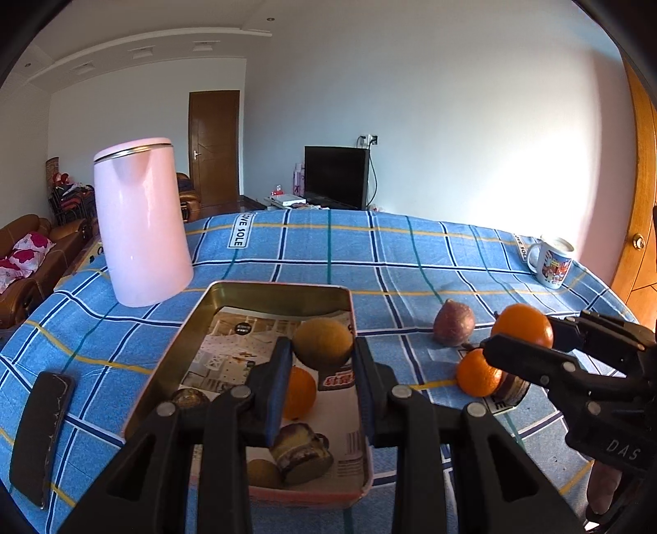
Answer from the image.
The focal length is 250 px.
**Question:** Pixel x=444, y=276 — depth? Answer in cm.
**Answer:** 38.5

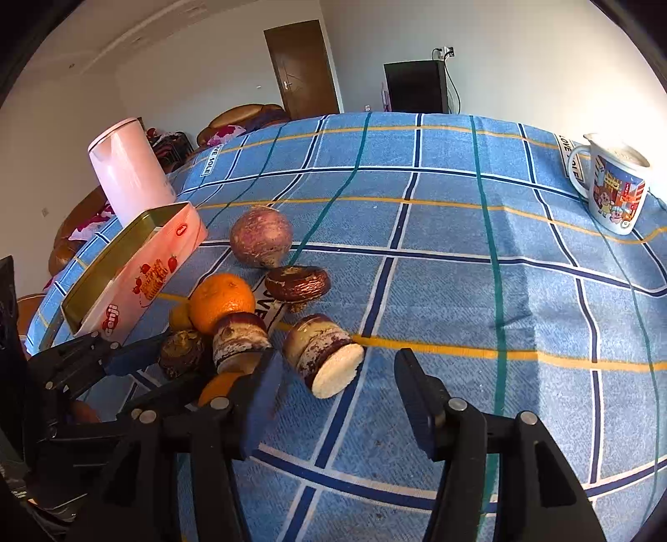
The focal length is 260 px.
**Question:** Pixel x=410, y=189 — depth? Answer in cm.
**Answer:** 25.0

